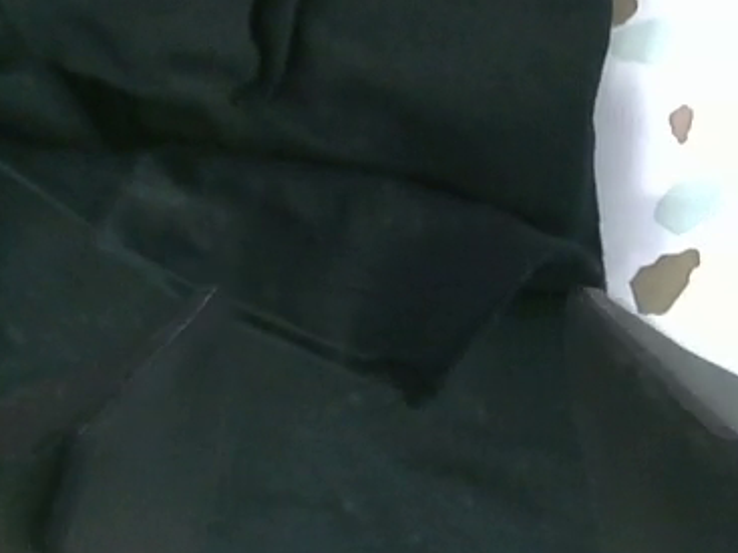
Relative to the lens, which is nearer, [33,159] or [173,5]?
[173,5]

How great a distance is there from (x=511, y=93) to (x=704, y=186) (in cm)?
4.9

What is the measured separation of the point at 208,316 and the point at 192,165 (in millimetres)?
82

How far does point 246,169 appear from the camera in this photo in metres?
0.200

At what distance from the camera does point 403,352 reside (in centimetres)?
19.0

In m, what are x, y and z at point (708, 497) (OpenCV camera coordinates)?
(0.034, 0.022, 0.080)

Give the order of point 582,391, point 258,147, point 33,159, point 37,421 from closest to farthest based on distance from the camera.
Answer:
point 37,421
point 582,391
point 258,147
point 33,159

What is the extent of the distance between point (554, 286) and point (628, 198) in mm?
27

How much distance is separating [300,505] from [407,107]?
0.127m

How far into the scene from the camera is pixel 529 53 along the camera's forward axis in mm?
164

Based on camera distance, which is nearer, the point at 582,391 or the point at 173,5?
the point at 582,391

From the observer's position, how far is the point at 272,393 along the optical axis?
230 mm

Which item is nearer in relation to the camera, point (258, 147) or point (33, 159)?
point (258, 147)

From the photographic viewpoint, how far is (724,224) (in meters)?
0.175

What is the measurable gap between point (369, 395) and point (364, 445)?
0.018 meters

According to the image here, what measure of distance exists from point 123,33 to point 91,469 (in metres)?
0.143

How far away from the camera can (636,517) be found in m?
0.105

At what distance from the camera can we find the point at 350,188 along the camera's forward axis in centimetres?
19.2

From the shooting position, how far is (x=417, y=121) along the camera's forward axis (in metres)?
0.178

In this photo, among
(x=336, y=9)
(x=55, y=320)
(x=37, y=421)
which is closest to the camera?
(x=37, y=421)

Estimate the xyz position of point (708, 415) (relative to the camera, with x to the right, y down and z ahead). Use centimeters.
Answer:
(3.7, 1.5, 8.6)

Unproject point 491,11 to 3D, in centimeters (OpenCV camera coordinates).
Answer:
(2.6, -5.6, 16.3)

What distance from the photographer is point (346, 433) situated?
22.7cm
